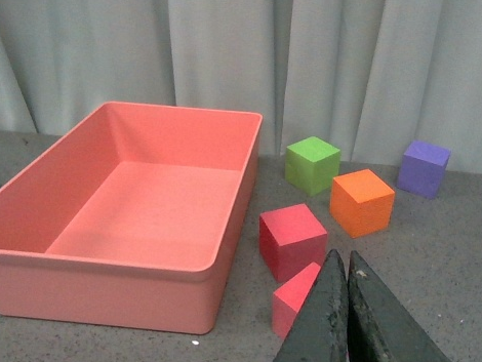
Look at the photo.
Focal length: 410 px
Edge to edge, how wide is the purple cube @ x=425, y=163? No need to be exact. approx. 6 centimeters
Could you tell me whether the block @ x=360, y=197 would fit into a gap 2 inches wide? no
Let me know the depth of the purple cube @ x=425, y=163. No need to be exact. approx. 61 centimeters
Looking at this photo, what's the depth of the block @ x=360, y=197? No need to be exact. approx. 52 centimeters
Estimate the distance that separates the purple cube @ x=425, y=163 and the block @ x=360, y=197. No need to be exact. approx. 15 centimeters
